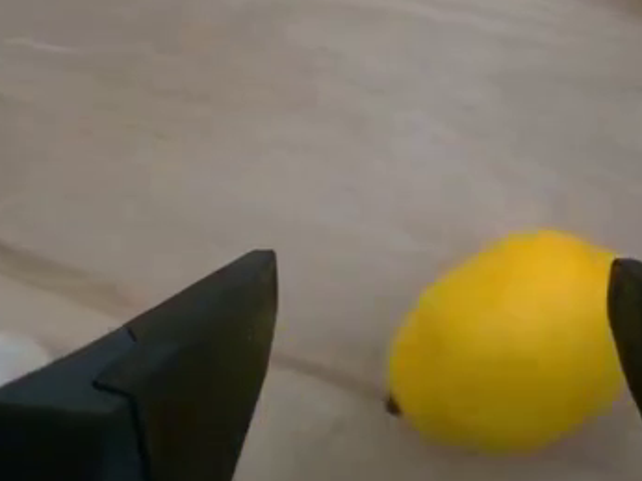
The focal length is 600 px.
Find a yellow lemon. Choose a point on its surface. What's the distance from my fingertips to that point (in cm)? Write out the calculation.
Where the fingertips would meet: at (451, 276), depth ≈ 10.9 cm
Yellow lemon: at (511, 338), depth ≈ 14.0 cm
Ahead = object depth - fingertip depth = 14.0 - 10.9 = 3.1 cm
Right of the fingertips ≈ 1.7 cm
Down from the fingertips ≈ 2.0 cm
Straight-line distance = √(ahead² + right² + down²) = √(3.1² + 1.7² + 2.0²) = 4.1 cm
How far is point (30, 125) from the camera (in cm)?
21.1
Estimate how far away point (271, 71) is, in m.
0.21
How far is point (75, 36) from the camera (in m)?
0.22
